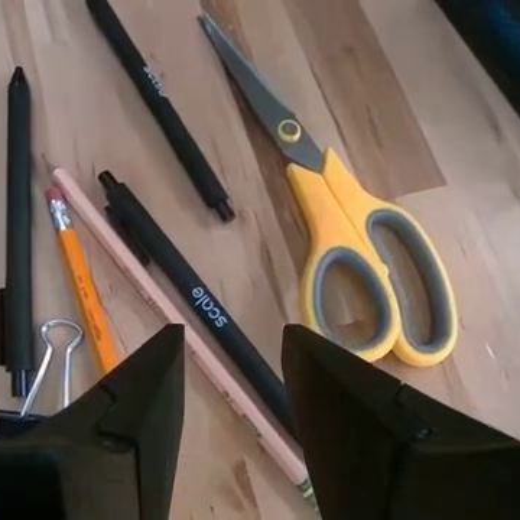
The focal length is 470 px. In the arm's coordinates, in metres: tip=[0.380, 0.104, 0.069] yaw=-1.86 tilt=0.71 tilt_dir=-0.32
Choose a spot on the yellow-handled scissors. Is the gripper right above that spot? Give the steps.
Yellow-handled scissors: pixel (347, 214)
Going straight down, the gripper lands at: (217, 377)
Error right in the image ~ 0.054 m
Error up in the image ~ 0.066 m
Image right, in the arm's axes = (cos(yaw), sin(yaw)) = (cos(-1.86), sin(-1.86)) = (-0.285, -0.958)
Image up, in the arm's axes = (-sin(yaw), cos(yaw)) = (0.958, -0.285)
Move = error right * image right + error up * image up = 0.054 * (-0.285, -0.958) + 0.066 * (0.958, -0.285) = (0.048, -0.071) m
New position = tip + move = (0.380, 0.104) + (0.048, -0.071) = (0.428, 0.033) m
Distance to move = sqrt(0.048**2 + (-0.071)**2) = 0.086 m
Lined up (within 0.02 m)? 0.086 >= 0.02, so no
